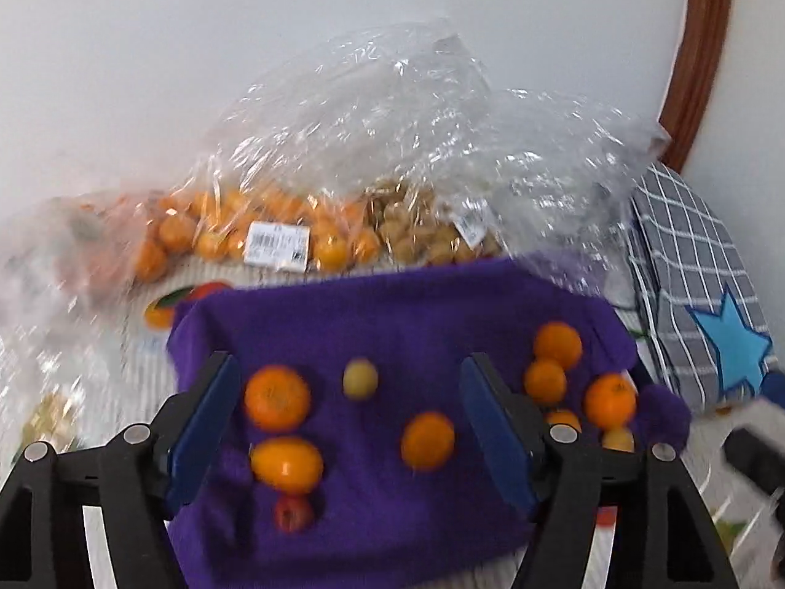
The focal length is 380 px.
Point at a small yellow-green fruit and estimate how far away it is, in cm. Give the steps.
Location: (359, 377)
Edges: (360, 358), (360, 400)
Apparent size = 400 - 358 = 42 px
Actual size ≈ 2.8 cm
Distance = focal length * actual size / apparent size = 380 * 2.8 / 42 = 25.3 cm
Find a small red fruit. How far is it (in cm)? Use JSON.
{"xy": [293, 513], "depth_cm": 17.1}
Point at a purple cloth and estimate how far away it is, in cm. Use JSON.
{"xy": [375, 319], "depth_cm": 29.2}
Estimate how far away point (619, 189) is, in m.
0.281
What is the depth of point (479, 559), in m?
0.163
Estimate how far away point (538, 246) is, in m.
0.307
